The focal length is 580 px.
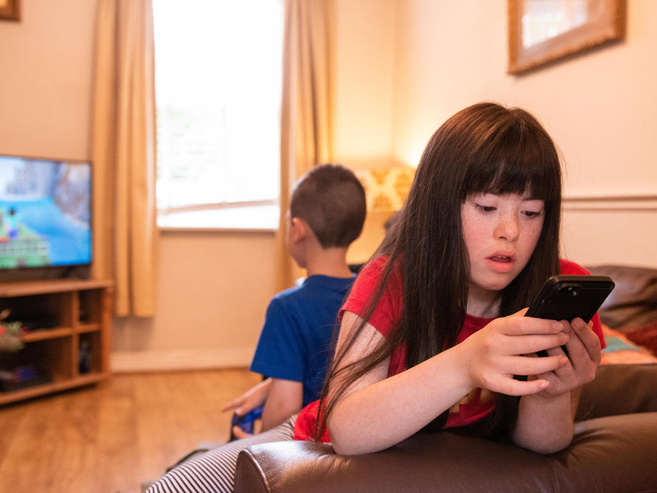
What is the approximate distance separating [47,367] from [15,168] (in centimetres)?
110

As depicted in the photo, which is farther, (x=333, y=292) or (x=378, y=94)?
(x=378, y=94)

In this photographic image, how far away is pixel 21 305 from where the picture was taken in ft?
10.5

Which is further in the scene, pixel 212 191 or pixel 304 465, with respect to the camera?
pixel 212 191

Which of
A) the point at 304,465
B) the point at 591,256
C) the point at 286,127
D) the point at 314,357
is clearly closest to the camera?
the point at 304,465

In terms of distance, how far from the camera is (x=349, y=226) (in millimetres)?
1471

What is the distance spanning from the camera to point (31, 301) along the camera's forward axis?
10.6 ft

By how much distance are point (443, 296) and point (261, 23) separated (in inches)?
137

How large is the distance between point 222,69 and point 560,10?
86.7 inches

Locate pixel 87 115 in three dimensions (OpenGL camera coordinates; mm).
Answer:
(-1414, 768, -3403)

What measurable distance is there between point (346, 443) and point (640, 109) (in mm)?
1787

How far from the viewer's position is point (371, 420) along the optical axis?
0.66 metres

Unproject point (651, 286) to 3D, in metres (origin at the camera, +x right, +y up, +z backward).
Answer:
(0.89, -0.11, -1.59)

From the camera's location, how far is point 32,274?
3.29 meters

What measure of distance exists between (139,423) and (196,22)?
2.46 metres

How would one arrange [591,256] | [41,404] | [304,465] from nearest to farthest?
[304,465] → [591,256] → [41,404]

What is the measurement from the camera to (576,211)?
2290 millimetres

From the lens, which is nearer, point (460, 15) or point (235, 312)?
point (460, 15)

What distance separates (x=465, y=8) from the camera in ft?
10.2

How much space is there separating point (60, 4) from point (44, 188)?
1105 mm

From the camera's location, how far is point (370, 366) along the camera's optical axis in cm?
72

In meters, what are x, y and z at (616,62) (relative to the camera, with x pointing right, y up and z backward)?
(1.02, 0.65, -2.06)

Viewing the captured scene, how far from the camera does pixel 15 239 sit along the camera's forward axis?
2988 millimetres
